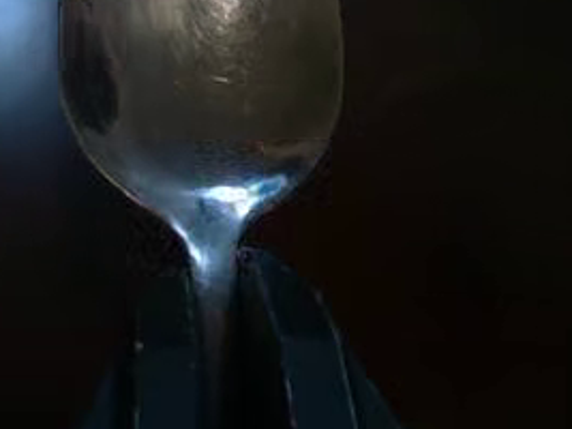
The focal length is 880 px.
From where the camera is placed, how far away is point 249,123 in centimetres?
11.7

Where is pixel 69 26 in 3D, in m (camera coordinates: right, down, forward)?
(-0.030, -0.027, 0.120)

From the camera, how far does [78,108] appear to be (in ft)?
0.388

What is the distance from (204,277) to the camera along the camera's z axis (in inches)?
4.30

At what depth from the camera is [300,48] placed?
12.2 centimetres

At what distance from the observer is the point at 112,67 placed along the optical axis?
4.49 inches

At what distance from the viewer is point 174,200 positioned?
114 mm

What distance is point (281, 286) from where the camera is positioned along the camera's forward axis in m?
0.099

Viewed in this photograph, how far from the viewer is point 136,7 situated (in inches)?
4.47

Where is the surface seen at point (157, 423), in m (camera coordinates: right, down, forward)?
(-0.011, 0.018, 0.076)

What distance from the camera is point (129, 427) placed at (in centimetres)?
7.8
